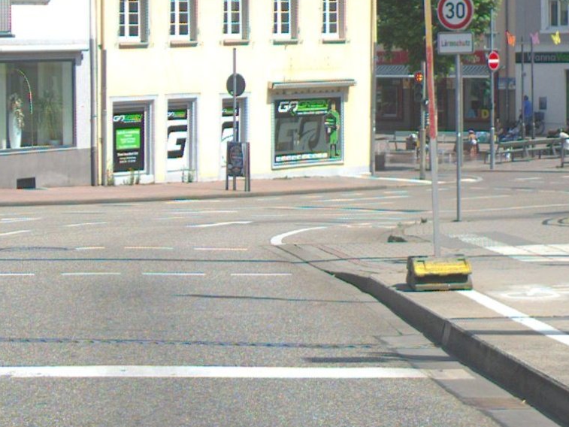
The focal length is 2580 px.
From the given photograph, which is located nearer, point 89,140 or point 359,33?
point 89,140

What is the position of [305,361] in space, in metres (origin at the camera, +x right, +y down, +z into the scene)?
(0.12, 0.85, 14.95)

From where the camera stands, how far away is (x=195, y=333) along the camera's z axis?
16654mm

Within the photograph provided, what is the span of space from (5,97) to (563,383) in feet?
165

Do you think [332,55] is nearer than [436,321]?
No

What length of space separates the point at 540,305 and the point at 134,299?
336 centimetres

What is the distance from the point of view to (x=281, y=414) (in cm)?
1233

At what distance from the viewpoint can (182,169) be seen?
68638mm

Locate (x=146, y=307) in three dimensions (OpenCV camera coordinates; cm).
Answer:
(-97, 66, 1812)

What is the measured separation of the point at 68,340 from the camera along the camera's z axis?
638 inches

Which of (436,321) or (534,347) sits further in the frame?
(436,321)

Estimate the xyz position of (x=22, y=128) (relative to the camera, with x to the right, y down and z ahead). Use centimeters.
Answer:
(-659, -211, 6457)

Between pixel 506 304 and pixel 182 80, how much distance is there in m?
51.7

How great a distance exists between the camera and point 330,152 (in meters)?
74.2

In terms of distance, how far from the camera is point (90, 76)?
65744 millimetres

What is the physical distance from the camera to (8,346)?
15.6 m

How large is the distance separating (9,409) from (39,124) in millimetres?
51928

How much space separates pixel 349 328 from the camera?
16.9 meters

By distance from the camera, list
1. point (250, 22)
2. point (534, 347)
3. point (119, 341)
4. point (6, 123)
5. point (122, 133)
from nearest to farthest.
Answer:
point (534, 347) < point (119, 341) < point (6, 123) < point (122, 133) < point (250, 22)

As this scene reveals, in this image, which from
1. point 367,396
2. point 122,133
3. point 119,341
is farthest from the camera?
point 122,133

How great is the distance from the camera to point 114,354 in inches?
596

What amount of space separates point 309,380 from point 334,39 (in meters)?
60.3

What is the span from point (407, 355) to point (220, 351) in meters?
1.12
